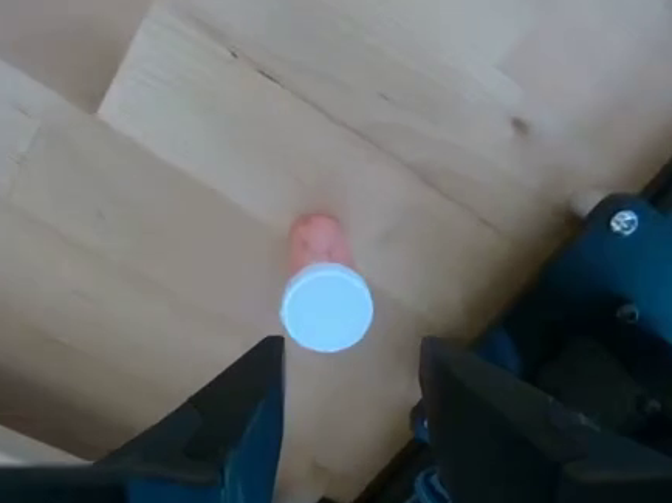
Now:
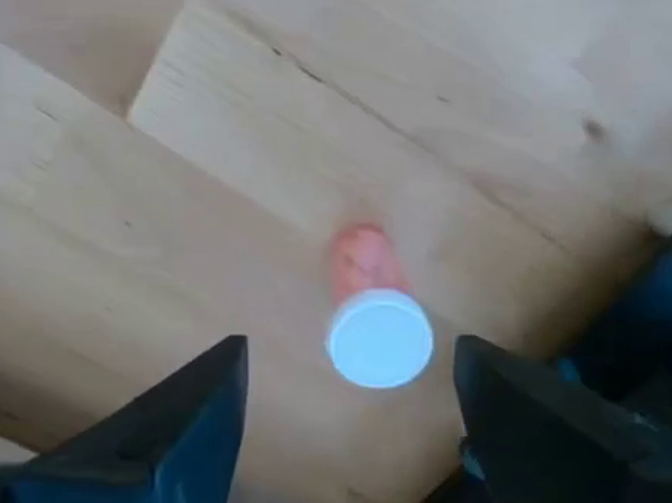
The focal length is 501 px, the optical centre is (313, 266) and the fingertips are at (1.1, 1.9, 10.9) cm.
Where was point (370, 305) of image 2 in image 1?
[317, 276]
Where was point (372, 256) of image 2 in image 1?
[325, 240]
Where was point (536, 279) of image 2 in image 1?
[473, 258]
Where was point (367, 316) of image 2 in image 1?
[314, 285]
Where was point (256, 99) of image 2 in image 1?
[217, 97]
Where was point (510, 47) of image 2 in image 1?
[444, 51]
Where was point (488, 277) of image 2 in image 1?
[430, 258]
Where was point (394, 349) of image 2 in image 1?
[339, 314]
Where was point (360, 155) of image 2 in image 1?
[313, 149]
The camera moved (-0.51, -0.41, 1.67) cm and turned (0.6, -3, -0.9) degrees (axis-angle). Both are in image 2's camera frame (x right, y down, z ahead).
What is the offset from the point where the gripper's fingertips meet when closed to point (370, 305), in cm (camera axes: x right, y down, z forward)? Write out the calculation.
Match in image 1: (317, 276)
Lens distortion: small
Corrected for the turn = (317, 276) rotated by (-0.6, 3, 0.9) degrees = (343, 282)
Parallax in x = 343 - 370 = -27 px
Pixels from centre = 343 - 313 = 30 px
Depth = (focal length · move right - pixels from centre · move ahead) / parallax = (501 · (-0.51) - 30 · 1.67) / (-27) = (-255.51 - 50.1) / (-27) = -305.61 / (-27) = 11.3 cm
Right of the camera = (x - centre x) · depth / focal length = (370 - 313) · 11.3 / 501 = 1.3 cm
Down from the camera = (y - centre y) · depth / focal length = (305 - 266) · 11.3 / 501 = 0.9 cm
From the fingertips = (right, down, depth) - fingertips = (1.3, 0.9, 11.3) - (1.1, 1.9, 10.9) = (0.2, -1.0, 0.4) cm
Between the fingers? maybe
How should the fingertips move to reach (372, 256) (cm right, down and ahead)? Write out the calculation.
Match in image 1: (325, 240)
Lens distortion: small
Corrected for the turn = (325, 240) rotated by (-0.6, 3, 0.9) degrees = (352, 246)
Parallax in x = 352 - 372 = -20 px
Pixels from centre = 352 - 313 = 39 px
Depth = (focal length · move right - pixels from centre · move ahead) / parallax = (501 · (-0.51) - 39 · 1.67) / (-20) = (-255.51 - 65.13) / (-20) = -320.64 / (-20) = 16.0 cm
Right of the camera = (x - centre x) · depth / focal length = (372 - 313) · 16.0 / 501 = 1.9 cm
Down from the camera = (y - centre y) · depth / focal length = (256 - 266) · 16.0 / 501 = -0.3 cm
From the fingertips = (right, down, depth) - fingertips = (1.9, -0.3, 16.0) - (1.1, 1.9, 10.9) = (0.8, -2.2, 5.1) cm
Between the fingers? no
